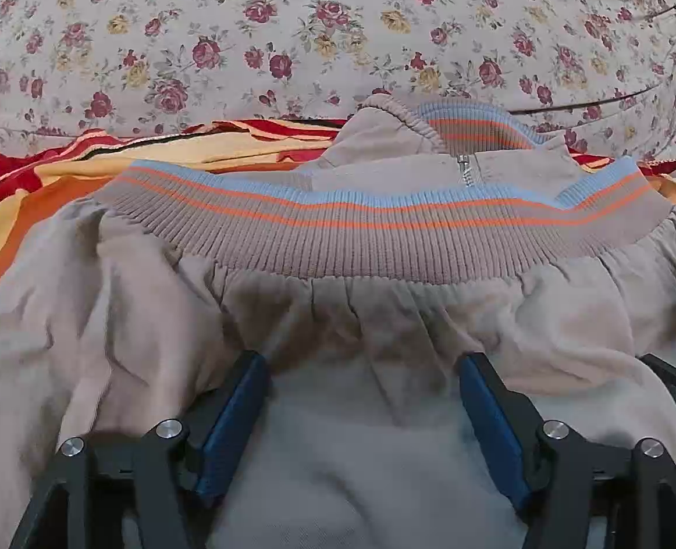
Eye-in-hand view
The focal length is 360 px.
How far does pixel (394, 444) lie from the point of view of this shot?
10.5 cm
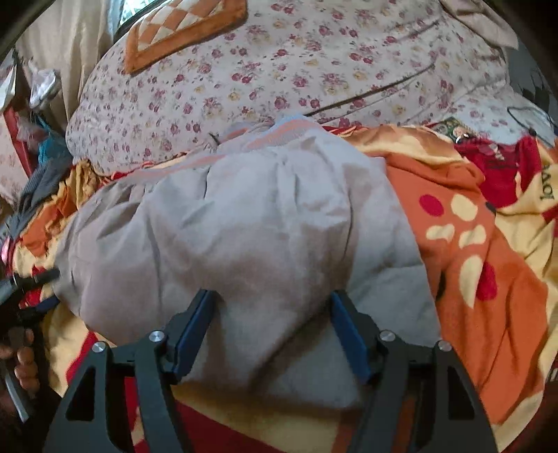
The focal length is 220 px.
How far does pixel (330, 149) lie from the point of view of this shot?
16.9 cm
